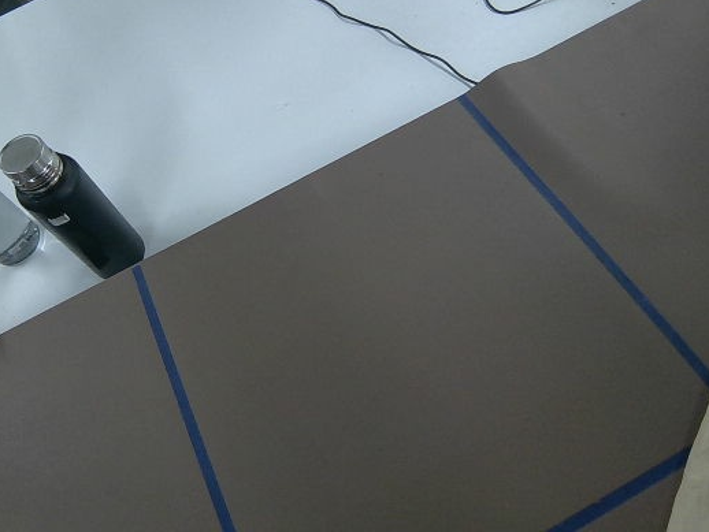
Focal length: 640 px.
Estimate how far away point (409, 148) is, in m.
0.683
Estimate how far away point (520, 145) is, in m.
0.658
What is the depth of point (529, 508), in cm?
49.0
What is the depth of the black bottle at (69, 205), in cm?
66.0
